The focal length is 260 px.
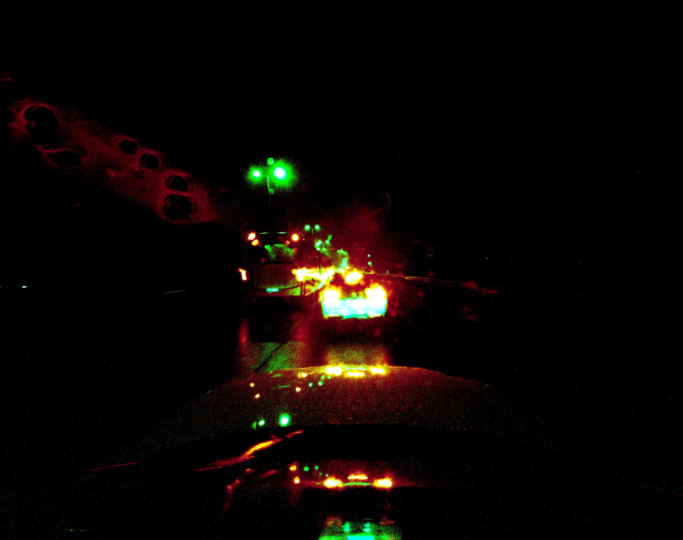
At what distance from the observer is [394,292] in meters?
16.7

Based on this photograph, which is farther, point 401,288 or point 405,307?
point 401,288

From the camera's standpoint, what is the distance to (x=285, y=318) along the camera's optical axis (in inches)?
417

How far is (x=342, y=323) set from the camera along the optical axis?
248 inches

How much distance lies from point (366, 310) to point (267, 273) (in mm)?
5823

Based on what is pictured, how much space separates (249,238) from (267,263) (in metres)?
1.29

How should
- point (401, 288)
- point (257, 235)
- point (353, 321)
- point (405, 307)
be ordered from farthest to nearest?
point (401, 288) → point (257, 235) → point (405, 307) → point (353, 321)

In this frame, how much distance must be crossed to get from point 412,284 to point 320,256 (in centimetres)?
901

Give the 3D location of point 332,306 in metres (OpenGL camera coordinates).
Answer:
(-0.34, -0.94, -6.35)

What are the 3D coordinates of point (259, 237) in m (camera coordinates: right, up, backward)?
(-3.61, 1.26, -10.62)

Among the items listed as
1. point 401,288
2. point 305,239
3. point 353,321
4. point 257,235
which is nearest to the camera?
point 353,321

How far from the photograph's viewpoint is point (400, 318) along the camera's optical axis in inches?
310

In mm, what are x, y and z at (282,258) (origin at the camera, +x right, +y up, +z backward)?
(-2678, 412, -10638)

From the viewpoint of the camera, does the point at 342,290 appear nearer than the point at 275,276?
Yes

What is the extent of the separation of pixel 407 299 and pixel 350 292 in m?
6.69

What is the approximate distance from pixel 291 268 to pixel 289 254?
1.82ft

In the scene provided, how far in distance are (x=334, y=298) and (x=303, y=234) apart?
5.22m

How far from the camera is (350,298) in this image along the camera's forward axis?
6.33 metres

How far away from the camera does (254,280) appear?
10615 mm

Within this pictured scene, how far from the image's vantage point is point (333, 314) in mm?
6307

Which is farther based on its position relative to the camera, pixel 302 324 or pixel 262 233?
pixel 262 233

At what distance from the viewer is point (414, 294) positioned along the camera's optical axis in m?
14.9

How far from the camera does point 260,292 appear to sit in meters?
10.6
